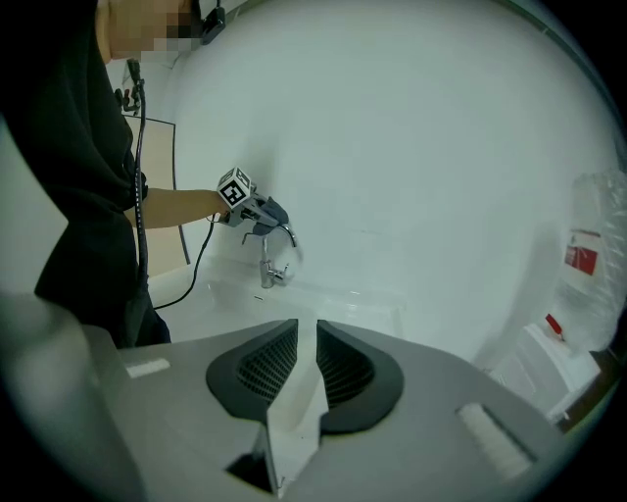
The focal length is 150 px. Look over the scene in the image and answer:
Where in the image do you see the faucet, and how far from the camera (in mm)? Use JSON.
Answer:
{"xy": [266, 272], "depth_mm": 572}

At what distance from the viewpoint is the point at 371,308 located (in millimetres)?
471

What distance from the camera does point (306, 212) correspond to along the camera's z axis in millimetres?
517

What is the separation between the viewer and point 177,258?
834mm

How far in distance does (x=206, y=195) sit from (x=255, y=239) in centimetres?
31.4

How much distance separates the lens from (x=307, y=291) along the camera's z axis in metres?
0.563

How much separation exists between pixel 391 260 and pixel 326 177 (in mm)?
346

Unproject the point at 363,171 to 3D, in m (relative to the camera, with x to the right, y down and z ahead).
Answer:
(0.169, -0.243, 0.418)

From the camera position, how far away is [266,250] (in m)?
0.553

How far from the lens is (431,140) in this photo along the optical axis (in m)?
0.317

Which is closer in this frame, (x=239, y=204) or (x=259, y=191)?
(x=239, y=204)

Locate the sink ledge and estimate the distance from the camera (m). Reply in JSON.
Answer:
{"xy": [328, 293], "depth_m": 0.541}

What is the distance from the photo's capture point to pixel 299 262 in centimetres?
57.0

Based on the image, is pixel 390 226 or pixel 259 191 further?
pixel 259 191

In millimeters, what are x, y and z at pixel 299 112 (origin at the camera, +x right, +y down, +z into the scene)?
(-41, -514, 439)

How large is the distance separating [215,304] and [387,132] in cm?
98.3

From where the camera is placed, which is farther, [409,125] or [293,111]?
[293,111]

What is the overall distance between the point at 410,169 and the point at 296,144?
1.305 ft

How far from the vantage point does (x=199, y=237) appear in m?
0.799
